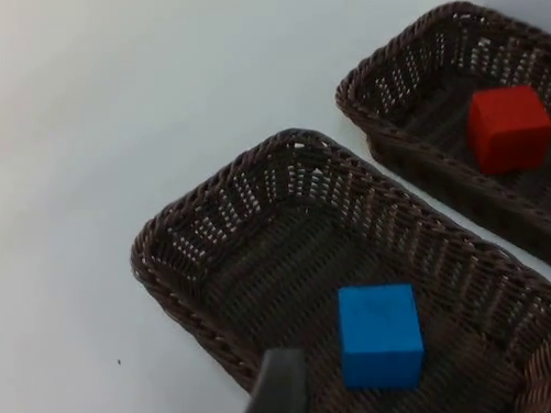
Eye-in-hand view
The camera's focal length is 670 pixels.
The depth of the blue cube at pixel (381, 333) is 429 mm.
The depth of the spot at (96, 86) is 697 mm.
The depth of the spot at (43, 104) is 682 mm.
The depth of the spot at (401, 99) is 622 mm.
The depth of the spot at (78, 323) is 516 mm.
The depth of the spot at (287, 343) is 484 mm.
